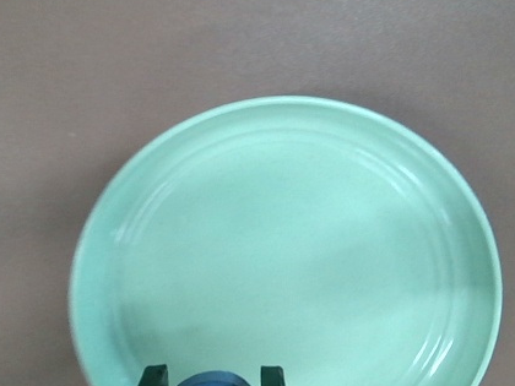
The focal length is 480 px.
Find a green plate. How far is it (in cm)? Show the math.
Position in the image: (294, 234)
Edge pixels: (80, 237), (500, 292)
Span in pixels = √((500 - 80)² + (292 - 237)²) = 424 px
Physical span ≈ 19.1 cm
Depth = focal length · physical span / span in pixels = 480 · 19.1 / 424 = 21.6 cm
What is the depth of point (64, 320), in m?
0.249
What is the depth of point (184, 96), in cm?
22.3
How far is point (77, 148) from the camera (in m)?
0.230
